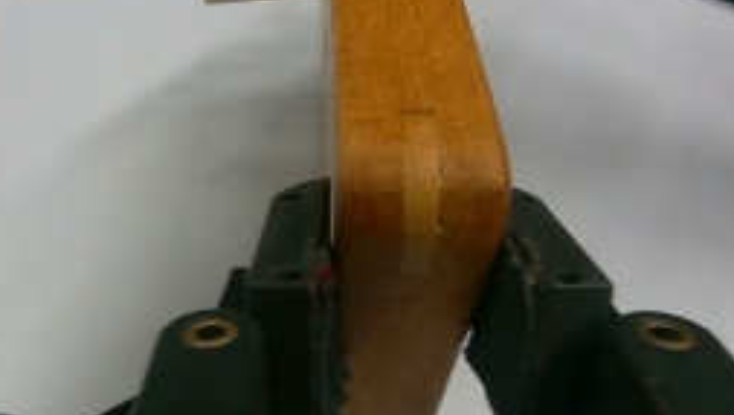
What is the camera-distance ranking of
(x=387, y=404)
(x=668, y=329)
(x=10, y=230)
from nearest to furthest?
(x=668, y=329)
(x=387, y=404)
(x=10, y=230)

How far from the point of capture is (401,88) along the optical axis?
82 mm

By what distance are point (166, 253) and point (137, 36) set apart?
0.12 m

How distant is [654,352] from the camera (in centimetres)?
6.9

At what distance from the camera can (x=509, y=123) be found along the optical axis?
0.917ft

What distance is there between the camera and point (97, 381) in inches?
6.72

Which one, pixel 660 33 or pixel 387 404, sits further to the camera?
pixel 660 33

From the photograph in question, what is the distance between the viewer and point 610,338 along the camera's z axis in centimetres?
7.3

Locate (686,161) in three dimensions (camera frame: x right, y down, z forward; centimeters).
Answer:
(14.1, -2.0, 28.3)

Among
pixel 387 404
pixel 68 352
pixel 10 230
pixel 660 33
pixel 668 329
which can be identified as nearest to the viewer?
pixel 668 329

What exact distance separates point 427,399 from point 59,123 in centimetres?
19.0

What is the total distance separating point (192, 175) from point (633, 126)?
199mm

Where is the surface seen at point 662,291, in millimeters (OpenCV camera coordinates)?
(106, 30, 229)

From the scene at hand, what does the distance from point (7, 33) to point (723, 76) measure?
348 mm

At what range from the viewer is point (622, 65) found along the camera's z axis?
0.33 metres

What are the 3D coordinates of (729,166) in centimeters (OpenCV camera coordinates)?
(16.1, -1.8, 28.6)

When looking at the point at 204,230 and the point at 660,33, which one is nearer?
the point at 204,230

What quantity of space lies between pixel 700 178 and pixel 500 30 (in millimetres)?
121

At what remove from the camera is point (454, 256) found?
3.17 inches

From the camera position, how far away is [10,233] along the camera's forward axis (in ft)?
0.65

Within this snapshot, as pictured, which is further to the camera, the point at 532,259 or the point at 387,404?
the point at 387,404

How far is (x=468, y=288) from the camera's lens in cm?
8.5

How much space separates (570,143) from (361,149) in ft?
0.73
